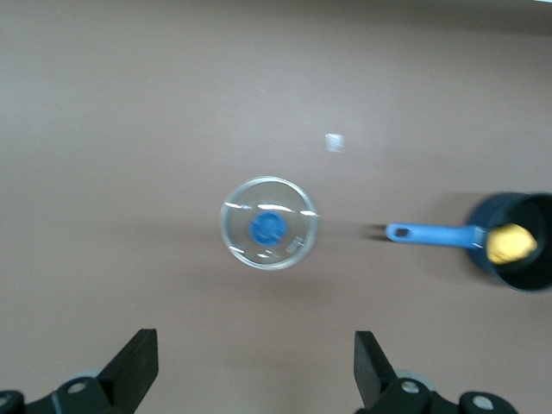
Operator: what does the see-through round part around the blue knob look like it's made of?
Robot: It looks like glass or clear plastic.
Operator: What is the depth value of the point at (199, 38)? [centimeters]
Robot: Depth: 57.7cm.
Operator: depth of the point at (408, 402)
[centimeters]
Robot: Somewhere near 9.7cm.
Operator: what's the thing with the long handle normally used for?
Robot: cooking or heating food
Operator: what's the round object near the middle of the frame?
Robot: It's a clear lid with a blue knob.
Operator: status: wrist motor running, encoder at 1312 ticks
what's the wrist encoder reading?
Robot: The wrist encoder is at 1312 ticks.
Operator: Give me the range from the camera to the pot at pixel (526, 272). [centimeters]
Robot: Maybe 60.8cm.
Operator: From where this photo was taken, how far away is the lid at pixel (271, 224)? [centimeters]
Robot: About 55.7cm.
